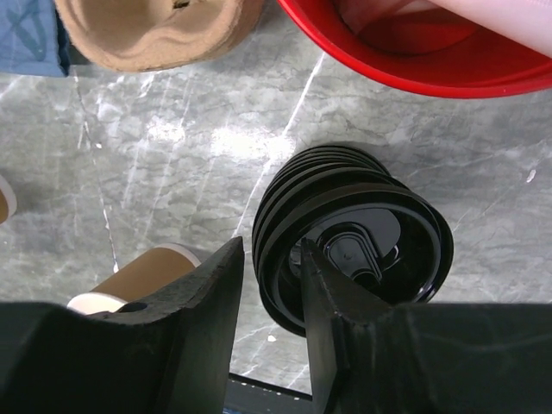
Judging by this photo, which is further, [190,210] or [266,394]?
[266,394]

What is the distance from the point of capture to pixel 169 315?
0.066 metres

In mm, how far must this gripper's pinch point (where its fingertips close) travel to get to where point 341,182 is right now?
47

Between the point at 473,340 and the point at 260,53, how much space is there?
0.226 m

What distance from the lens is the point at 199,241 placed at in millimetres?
311

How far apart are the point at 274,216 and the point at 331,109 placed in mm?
104

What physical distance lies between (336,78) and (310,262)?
14.9cm

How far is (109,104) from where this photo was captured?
0.271 meters

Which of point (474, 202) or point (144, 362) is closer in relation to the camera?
point (144, 362)

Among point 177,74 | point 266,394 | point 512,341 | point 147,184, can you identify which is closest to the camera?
point 512,341

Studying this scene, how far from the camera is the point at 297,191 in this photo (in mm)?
163

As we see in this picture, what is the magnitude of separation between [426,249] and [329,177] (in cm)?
5.8

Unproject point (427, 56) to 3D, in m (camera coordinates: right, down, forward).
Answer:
(0.083, -0.085, 0.193)

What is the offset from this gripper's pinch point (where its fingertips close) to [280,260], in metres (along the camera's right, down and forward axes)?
(0.005, 0.006, 0.006)

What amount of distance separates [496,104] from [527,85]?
0.521ft

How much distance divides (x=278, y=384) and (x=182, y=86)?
0.321m

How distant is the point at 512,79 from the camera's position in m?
0.073

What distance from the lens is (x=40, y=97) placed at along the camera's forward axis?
284 millimetres

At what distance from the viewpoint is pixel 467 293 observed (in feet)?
0.871

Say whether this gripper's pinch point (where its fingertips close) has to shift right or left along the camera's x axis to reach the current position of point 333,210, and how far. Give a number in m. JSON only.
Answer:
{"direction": "right", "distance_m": 0.027}

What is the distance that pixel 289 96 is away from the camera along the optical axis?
0.232 m

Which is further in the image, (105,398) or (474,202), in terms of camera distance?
(474,202)

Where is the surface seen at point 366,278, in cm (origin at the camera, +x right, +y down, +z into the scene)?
(4.4, 3.8, 17.8)

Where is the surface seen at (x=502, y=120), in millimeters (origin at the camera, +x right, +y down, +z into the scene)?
(135, -52, 206)

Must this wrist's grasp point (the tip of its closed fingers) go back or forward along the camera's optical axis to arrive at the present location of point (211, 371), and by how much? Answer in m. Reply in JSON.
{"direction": "back", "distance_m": 0.062}

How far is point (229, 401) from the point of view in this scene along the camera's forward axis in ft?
1.344

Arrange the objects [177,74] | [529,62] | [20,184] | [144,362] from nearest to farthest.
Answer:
[144,362], [529,62], [177,74], [20,184]
